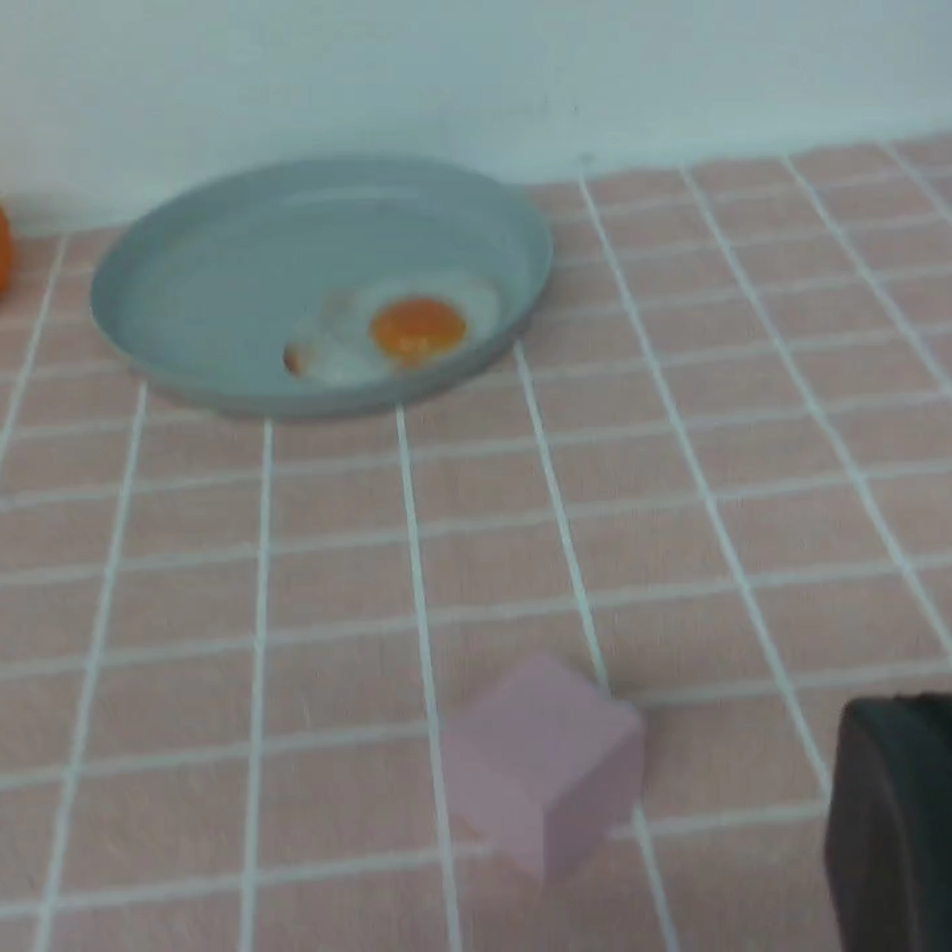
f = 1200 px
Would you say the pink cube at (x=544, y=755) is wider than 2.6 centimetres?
Yes.

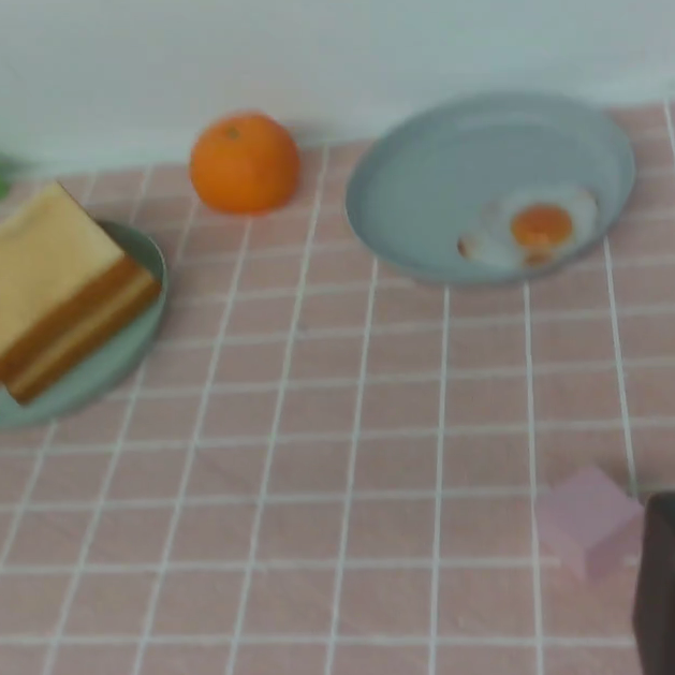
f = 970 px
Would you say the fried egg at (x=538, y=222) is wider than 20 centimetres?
No.

